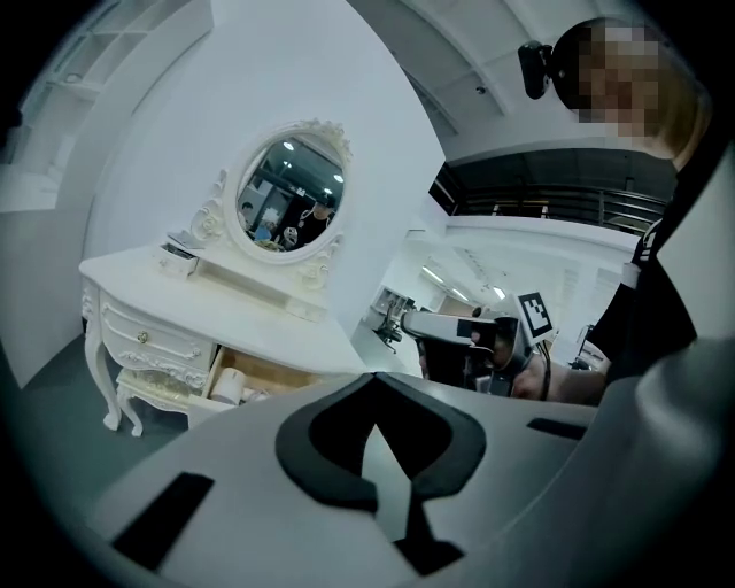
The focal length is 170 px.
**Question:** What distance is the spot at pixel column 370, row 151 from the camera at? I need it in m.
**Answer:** 0.734 m

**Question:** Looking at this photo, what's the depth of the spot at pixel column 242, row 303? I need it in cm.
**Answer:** 56.8 cm

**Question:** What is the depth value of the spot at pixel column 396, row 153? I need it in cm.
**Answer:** 79.8 cm

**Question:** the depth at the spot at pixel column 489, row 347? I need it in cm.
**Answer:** 16.5 cm

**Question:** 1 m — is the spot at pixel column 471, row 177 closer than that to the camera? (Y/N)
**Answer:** N

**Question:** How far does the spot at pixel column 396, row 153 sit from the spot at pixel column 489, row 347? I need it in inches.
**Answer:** 40.9 in

